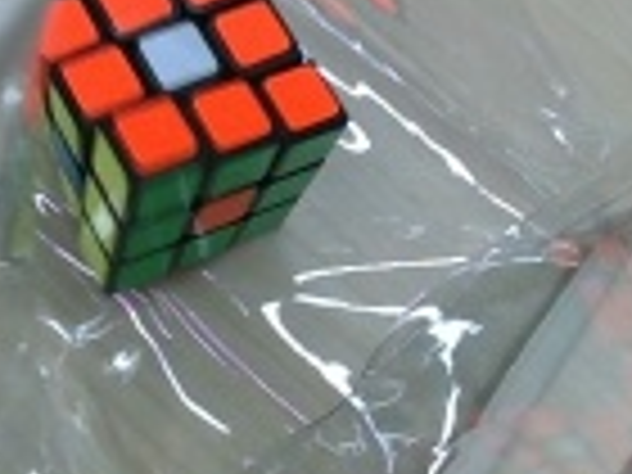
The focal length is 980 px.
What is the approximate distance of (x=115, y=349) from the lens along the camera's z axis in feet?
0.857

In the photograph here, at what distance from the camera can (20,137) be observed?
0.270 meters

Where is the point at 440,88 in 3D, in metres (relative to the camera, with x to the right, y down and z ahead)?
(0.037, -0.046, 0.297)

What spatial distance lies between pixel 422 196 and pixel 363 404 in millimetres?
62

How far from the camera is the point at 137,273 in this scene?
10.11 inches

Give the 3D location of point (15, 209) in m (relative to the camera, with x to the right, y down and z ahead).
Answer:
(-0.082, -0.008, 0.266)

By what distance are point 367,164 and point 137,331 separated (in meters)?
0.081

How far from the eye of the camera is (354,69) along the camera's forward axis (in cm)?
29.4

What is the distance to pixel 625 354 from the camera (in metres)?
0.284

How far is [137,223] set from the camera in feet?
0.761

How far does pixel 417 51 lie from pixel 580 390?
0.357 feet

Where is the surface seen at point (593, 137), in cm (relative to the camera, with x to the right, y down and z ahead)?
(8.4, -3.1, 30.1)

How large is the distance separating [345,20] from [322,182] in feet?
0.175

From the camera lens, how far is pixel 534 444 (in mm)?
274

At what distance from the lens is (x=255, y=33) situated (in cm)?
23.0

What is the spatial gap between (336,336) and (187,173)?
0.073m

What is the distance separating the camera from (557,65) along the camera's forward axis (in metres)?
0.305

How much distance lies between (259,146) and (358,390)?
0.080 meters

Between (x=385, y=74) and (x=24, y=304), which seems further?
(x=385, y=74)
